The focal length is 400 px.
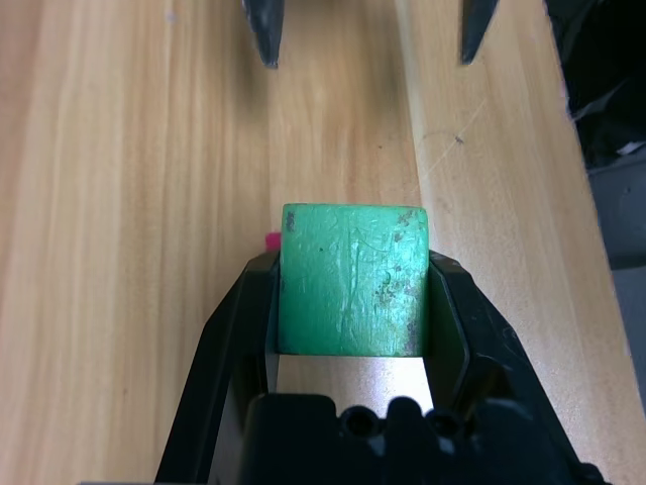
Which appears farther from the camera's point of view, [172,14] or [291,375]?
[172,14]

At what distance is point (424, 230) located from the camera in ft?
0.349

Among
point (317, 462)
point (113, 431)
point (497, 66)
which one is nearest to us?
point (317, 462)

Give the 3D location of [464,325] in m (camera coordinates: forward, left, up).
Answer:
(0.084, -0.030, -0.017)

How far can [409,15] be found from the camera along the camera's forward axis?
250 mm

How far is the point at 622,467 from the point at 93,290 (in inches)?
10.62

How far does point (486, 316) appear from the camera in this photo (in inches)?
3.42

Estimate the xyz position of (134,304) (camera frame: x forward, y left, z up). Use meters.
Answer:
(0.206, 0.097, -0.030)

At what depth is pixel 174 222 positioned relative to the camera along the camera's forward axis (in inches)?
8.56

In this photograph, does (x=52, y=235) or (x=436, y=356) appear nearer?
(x=436, y=356)

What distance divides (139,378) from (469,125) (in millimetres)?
223

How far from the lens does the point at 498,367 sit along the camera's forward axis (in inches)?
2.99

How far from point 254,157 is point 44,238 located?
12.3cm

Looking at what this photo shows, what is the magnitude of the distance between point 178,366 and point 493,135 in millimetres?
210

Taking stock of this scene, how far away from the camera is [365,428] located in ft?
0.211

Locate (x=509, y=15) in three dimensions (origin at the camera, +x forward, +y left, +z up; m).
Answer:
(0.249, -0.117, 0.145)

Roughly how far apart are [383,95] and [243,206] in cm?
10.5

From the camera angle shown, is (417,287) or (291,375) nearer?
(417,287)

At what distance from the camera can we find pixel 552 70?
0.780ft

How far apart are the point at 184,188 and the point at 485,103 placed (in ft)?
0.590

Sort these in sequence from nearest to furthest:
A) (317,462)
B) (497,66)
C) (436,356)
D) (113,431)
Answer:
1. (317,462)
2. (436,356)
3. (113,431)
4. (497,66)

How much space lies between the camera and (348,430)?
0.198ft

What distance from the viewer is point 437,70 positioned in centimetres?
23.9
